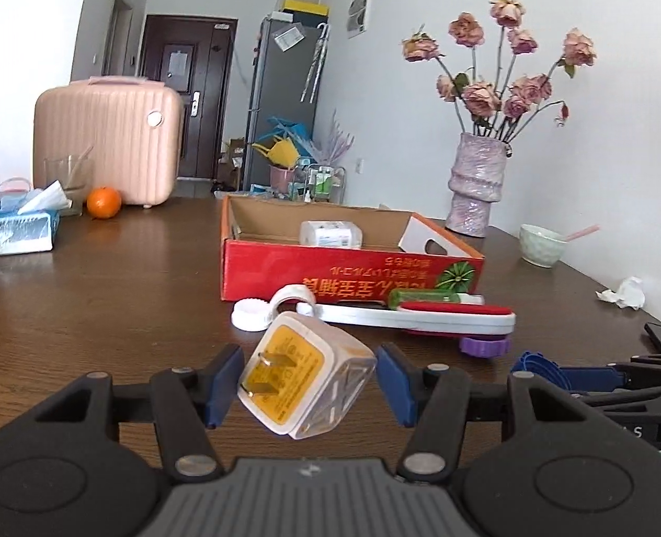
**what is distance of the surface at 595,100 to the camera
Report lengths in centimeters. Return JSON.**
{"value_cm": 70.2}

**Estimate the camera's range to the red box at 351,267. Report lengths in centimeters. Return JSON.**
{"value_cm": 43.5}

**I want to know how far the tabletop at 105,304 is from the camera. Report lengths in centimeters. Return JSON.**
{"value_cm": 35.9}

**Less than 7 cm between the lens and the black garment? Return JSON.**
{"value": null}

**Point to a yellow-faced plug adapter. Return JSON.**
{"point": [307, 374]}

